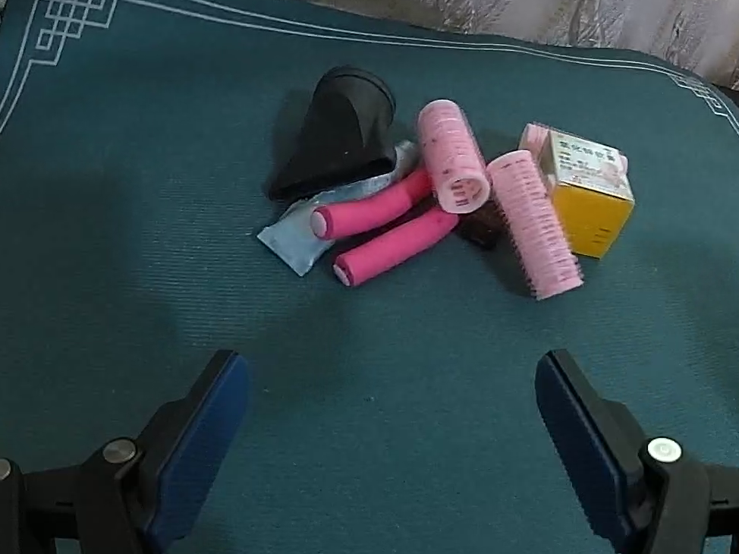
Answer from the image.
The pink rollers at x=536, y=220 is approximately 2.4 centimetres in width.
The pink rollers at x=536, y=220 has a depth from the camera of 20.7 centimetres.
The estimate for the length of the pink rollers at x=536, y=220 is 7.1 centimetres.
